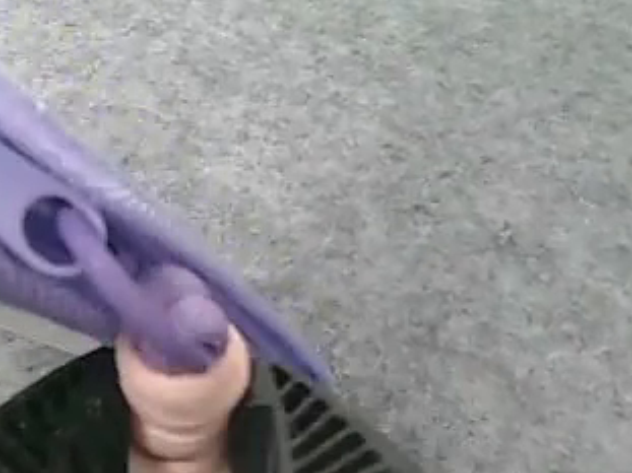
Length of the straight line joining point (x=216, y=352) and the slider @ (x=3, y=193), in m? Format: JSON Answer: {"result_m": 0.033}
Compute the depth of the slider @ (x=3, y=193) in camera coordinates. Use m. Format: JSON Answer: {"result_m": 0.100}
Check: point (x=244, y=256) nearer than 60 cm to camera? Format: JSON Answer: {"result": true}
